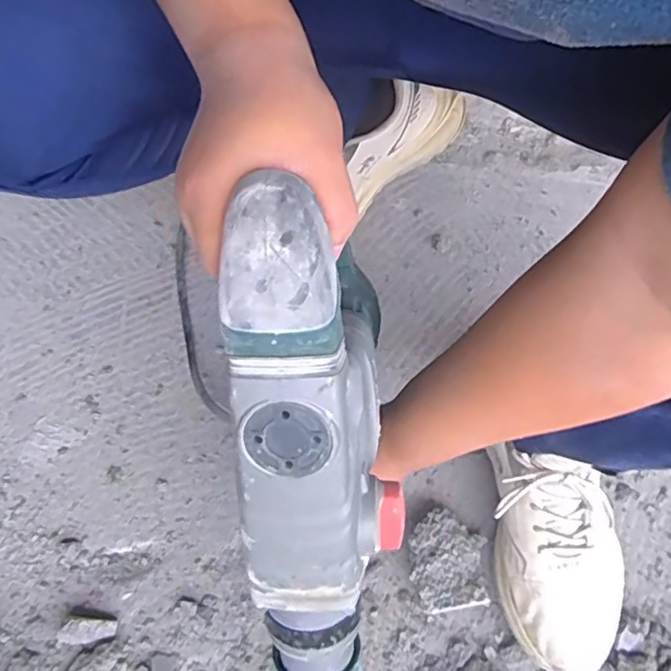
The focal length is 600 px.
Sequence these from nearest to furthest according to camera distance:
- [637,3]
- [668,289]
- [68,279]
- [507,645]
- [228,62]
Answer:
[637,3] < [668,289] < [228,62] < [507,645] < [68,279]

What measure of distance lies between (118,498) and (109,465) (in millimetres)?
34

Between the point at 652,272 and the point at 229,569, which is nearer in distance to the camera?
the point at 652,272

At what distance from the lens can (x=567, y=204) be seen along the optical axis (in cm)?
77.3

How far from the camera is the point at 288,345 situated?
0.28 meters

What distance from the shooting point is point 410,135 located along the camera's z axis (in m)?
0.64

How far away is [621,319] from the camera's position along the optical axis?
0.900 ft

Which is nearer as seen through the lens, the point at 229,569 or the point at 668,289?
the point at 668,289

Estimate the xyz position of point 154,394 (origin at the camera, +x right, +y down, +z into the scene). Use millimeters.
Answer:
(-188, 61, 623)

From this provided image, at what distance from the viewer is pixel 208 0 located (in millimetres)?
281

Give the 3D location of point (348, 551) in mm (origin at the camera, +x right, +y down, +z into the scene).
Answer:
(7, 118, 329)

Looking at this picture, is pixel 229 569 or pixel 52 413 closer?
pixel 229 569

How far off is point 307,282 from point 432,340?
1.413 ft

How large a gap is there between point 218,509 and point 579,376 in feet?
1.28

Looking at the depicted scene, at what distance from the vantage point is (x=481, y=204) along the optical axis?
0.76 meters

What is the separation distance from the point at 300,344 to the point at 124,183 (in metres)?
0.28

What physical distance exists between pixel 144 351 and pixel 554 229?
0.51 metres

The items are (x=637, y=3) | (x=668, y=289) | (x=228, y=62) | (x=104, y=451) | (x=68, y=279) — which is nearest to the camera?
(x=637, y=3)

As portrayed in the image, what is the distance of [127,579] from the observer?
54.2 cm

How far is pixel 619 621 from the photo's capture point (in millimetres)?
523

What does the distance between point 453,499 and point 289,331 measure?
1.251 ft

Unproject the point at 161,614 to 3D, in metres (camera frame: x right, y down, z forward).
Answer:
(-0.153, 0.245, 0.528)

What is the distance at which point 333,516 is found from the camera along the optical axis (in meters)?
0.32
